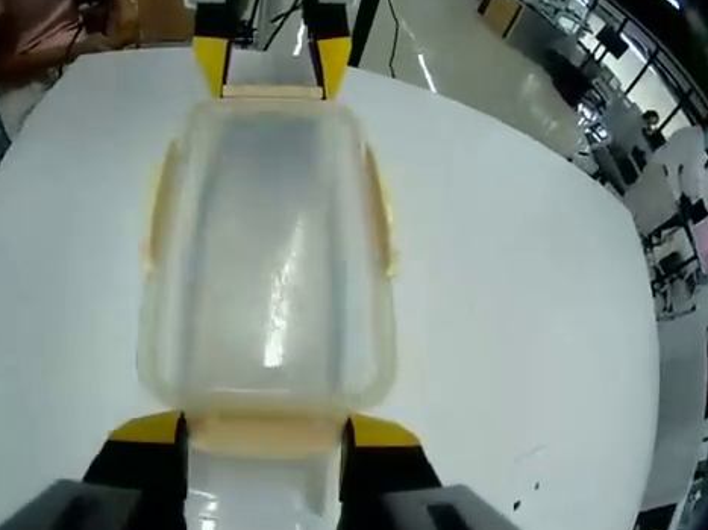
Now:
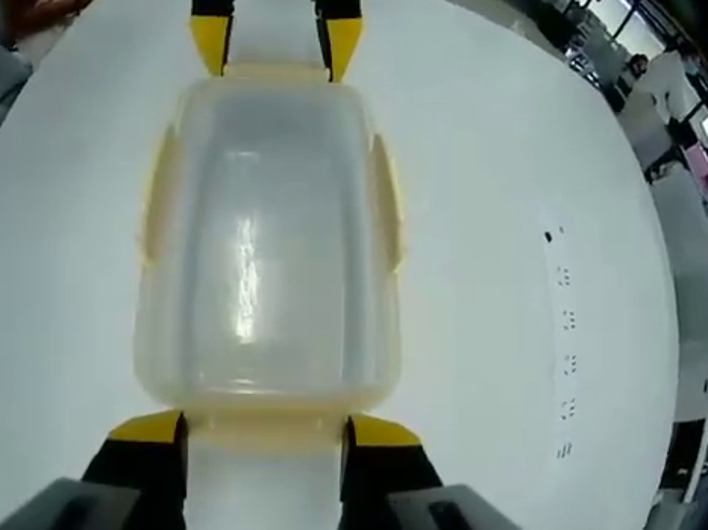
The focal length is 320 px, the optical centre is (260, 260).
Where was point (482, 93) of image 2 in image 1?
[515, 313]
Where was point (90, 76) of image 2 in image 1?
[21, 273]
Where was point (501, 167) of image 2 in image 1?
[498, 438]
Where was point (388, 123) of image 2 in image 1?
hidden
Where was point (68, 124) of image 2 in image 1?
[4, 359]
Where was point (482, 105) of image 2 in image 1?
[510, 339]
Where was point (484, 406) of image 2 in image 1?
out of view
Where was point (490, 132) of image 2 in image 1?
[505, 387]
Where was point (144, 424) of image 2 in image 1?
on the gripper
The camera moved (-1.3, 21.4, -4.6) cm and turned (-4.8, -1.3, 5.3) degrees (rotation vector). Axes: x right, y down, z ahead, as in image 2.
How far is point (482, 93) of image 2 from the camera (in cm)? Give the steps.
Match in image 1: (515, 313)
Lens distortion: too large to triangulate
Depth ≈ 28.0 cm
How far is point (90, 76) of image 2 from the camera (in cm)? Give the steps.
Match in image 1: (21, 273)
Lens distortion: too large to triangulate
Depth ≈ 27.0 cm
